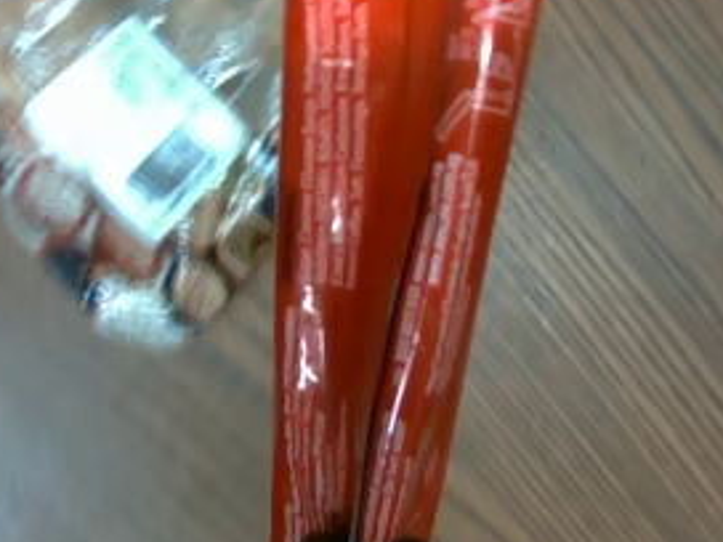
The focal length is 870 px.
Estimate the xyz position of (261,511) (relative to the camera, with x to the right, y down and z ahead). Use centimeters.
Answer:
(-3.0, 7.3, 26.2)

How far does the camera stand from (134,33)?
0.23 m

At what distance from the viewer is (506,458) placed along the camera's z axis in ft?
0.86

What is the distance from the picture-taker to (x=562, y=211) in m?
0.26

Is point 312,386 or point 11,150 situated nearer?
point 312,386

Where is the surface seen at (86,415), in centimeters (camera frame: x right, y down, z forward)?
(-8.2, 4.3, 26.0)

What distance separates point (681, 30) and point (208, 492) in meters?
0.20

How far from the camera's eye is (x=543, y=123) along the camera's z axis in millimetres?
261

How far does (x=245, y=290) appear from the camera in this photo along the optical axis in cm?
26.0

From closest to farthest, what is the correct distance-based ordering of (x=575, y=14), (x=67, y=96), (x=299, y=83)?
1. (x=299, y=83)
2. (x=67, y=96)
3. (x=575, y=14)

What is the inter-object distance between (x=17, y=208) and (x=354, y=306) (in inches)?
7.07

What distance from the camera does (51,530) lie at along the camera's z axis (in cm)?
26.1

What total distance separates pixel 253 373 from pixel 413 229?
18.3 cm

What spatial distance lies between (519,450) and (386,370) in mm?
189

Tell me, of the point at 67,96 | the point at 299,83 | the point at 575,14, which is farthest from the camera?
the point at 575,14

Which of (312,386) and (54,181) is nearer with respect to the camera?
(312,386)

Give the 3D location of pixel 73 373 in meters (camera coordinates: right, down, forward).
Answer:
(-0.086, 0.031, 0.259)

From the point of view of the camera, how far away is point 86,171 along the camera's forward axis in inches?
9.24

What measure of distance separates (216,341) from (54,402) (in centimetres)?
5.2

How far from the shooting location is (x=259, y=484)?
262 millimetres

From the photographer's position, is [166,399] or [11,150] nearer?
[11,150]

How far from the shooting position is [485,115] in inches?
3.25

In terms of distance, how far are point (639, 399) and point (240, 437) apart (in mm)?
122
